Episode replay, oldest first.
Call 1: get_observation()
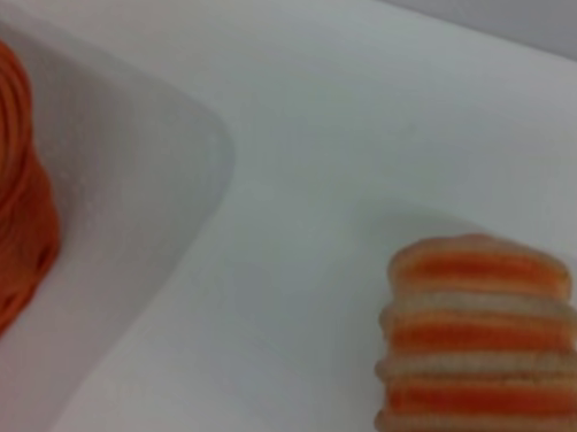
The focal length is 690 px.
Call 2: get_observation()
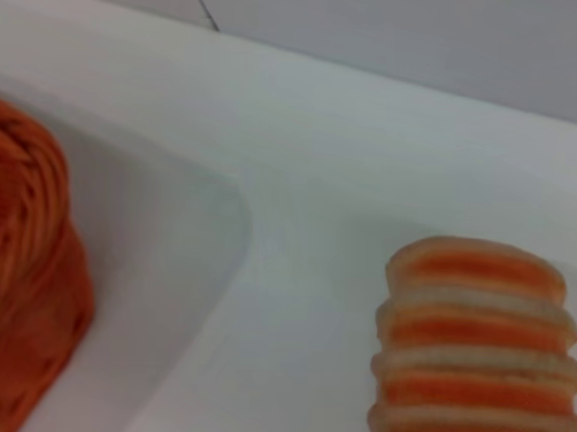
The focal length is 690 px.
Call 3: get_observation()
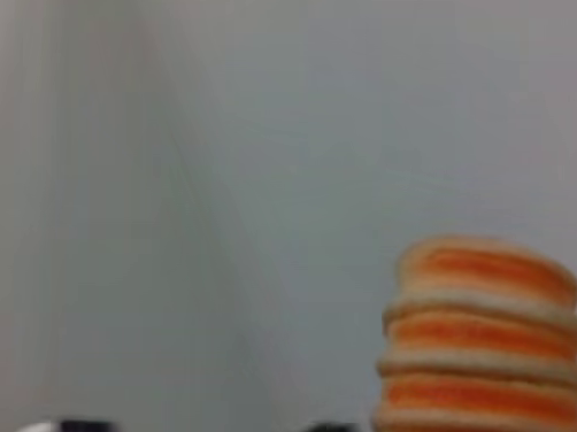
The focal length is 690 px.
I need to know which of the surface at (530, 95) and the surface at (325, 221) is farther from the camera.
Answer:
the surface at (325, 221)
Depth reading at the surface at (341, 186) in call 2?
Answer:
35.6 cm
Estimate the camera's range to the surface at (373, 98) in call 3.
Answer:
51.6 cm
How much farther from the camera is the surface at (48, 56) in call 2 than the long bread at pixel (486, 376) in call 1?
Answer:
23.9 cm
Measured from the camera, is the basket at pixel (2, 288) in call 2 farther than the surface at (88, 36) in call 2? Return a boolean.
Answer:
false
